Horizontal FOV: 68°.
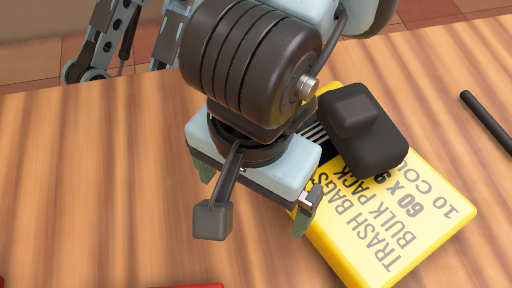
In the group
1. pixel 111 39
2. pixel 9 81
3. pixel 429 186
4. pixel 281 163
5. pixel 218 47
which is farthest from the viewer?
pixel 9 81

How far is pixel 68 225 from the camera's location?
1.622 ft

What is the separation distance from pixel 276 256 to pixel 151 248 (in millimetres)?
156

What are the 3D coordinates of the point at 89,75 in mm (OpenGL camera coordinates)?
(-446, 183, -1024)

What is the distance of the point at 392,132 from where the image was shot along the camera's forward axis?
0.455 meters

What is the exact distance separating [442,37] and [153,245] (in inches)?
23.71

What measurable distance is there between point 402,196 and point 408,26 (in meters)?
1.611

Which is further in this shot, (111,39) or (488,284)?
(111,39)

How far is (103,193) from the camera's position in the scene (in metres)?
0.519

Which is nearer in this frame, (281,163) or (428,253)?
(281,163)

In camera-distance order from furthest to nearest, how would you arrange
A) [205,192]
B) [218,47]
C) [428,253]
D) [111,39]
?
[111,39] > [205,192] > [428,253] > [218,47]

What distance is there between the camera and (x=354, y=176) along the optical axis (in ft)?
1.539

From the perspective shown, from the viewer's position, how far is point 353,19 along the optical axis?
0.879ft

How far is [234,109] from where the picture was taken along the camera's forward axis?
0.238m

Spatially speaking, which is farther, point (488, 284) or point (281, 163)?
point (488, 284)

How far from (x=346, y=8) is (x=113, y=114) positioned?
0.437 metres

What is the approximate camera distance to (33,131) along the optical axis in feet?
1.884

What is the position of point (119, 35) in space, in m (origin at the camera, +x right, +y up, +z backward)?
(-0.379, 0.301, -1.062)

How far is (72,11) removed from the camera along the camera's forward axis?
5.579 ft

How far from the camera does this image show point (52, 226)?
494 mm

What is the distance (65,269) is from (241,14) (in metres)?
0.401

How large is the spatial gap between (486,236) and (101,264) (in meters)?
0.485

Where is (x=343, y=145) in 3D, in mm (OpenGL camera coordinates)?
(106, -2, -465)
